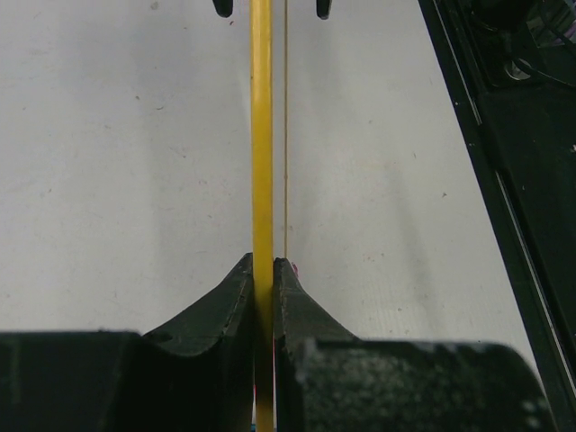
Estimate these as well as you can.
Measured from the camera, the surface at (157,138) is 40 cm away.
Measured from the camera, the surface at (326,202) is 38 cm away.
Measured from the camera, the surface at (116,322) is 34 cm away.
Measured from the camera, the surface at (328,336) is 8 cm away.
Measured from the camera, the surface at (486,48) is 45 cm away.
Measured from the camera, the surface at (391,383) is 3 cm away.
